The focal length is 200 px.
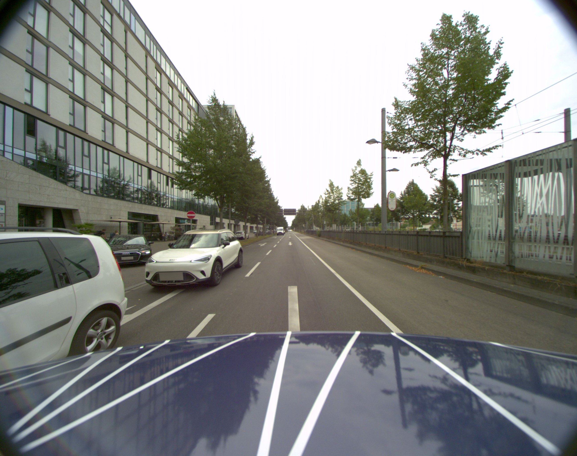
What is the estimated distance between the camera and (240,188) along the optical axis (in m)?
17.0

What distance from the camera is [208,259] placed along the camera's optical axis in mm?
5501

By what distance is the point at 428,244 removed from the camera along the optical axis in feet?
25.5

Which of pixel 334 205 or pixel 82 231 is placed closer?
pixel 82 231

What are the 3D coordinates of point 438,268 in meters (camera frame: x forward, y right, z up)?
(6.99, 5.13, -1.33)

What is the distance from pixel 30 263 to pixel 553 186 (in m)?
8.23

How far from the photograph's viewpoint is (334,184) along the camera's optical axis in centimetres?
2706

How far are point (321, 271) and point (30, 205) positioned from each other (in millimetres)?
21538

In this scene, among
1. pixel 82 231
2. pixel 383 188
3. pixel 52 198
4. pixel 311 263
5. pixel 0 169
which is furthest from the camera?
pixel 82 231

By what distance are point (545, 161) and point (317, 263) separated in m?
7.56

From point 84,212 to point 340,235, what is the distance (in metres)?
24.5

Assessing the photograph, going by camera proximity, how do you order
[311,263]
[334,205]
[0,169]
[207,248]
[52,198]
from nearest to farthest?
[207,248]
[311,263]
[0,169]
[52,198]
[334,205]

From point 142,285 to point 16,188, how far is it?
18181 mm

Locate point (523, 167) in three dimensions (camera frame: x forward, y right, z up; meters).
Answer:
(4.64, 5.36, 1.44)

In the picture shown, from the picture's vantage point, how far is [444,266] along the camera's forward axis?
6717mm

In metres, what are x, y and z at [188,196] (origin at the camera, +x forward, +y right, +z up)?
(38.15, -19.11, 6.25)

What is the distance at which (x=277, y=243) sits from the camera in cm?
2450

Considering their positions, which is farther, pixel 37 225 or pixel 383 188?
pixel 37 225

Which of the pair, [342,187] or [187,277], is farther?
[342,187]

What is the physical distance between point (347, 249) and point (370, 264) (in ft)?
21.1

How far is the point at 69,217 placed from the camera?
1878 cm

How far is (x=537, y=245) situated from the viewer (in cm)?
440

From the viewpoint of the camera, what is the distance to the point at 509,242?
4855mm
